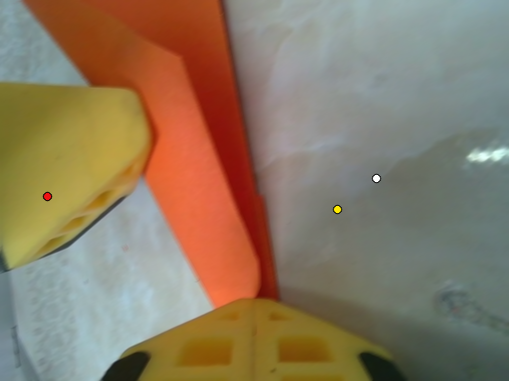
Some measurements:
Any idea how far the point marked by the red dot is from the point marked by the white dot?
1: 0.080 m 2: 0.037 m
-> 1
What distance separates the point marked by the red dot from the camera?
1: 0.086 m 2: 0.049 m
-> 1
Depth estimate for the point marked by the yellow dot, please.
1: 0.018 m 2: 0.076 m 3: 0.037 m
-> 2
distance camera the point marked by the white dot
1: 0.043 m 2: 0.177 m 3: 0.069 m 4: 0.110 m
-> 3
